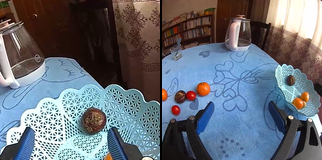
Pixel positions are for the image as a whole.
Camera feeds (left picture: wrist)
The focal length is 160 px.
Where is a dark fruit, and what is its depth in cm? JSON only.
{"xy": [93, 120], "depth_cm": 23.6}
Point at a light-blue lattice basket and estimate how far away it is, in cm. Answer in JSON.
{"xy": [136, 107], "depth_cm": 22.4}
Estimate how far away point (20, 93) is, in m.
0.427
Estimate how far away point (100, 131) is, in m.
0.247
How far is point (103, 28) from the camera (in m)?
1.181
